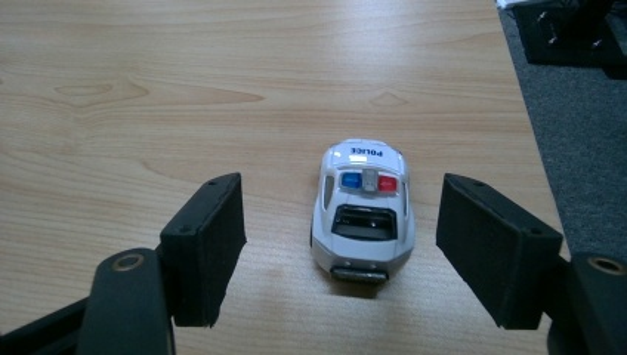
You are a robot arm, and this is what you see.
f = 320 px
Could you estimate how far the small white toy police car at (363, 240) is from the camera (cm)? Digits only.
11.9
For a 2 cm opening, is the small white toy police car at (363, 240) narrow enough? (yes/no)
no
